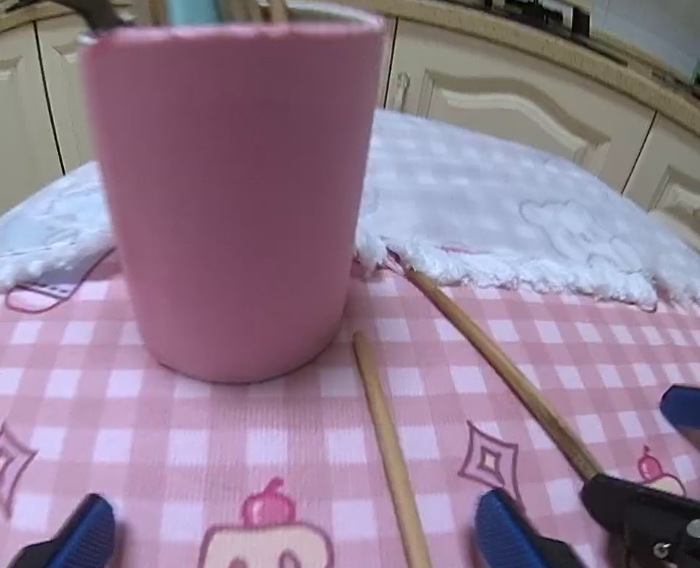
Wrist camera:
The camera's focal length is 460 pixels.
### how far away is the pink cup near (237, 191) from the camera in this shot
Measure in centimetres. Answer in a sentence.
The depth of the pink cup near (237, 191) is 10.1cm.

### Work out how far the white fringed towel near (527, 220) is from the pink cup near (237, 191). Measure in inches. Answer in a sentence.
The actual distance between the white fringed towel near (527, 220) and the pink cup near (237, 191) is close to 8.0in.

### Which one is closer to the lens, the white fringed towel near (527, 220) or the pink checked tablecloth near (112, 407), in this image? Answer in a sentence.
Between the white fringed towel near (527, 220) and the pink checked tablecloth near (112, 407), the one closer to the camera is the pink checked tablecloth.

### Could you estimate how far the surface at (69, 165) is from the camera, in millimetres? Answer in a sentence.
Relative to the camera, the surface at (69, 165) sits at a depth of 1007mm.

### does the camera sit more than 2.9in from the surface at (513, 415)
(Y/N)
Y

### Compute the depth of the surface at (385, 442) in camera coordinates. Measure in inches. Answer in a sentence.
The depth of the surface at (385, 442) is 5.3in.

